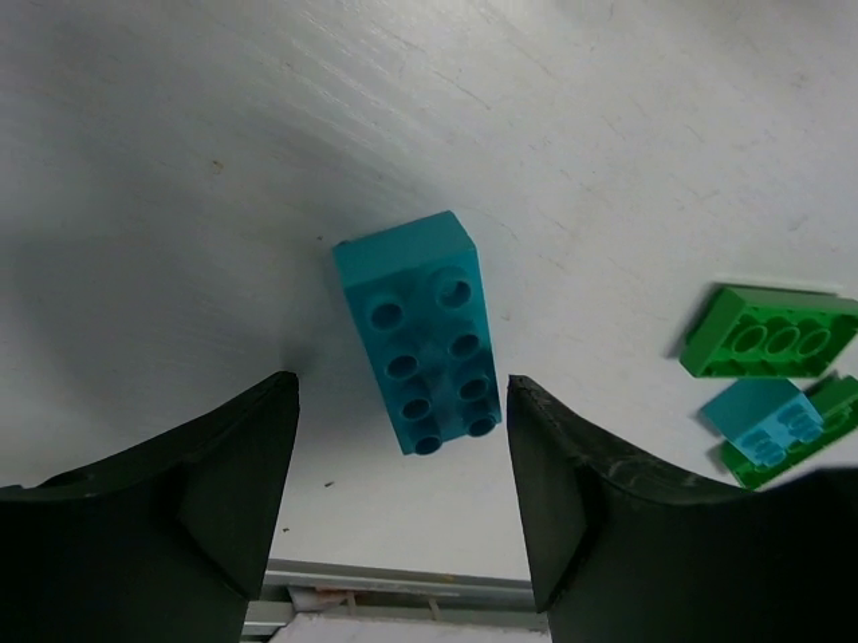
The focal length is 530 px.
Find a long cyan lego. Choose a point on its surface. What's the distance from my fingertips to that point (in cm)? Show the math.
Where the fingertips would meet: at (400, 385), depth ≈ 14.9 cm
Long cyan lego: at (422, 336), depth ≈ 12.5 cm
Ahead = object depth − fingertip depth = 12.5 − 14.9 = -2.4 cm
Right of the fingertips ≈ 0.6 cm
Down from the fingertips ≈ -1.4 cm
Total distance = √(ahead² + right² + down²) = √((-2.4)² + 0.6² + (-1.4)²) = 2.8 cm
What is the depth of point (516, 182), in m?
0.132
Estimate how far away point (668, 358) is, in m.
0.190
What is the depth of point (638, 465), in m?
0.082
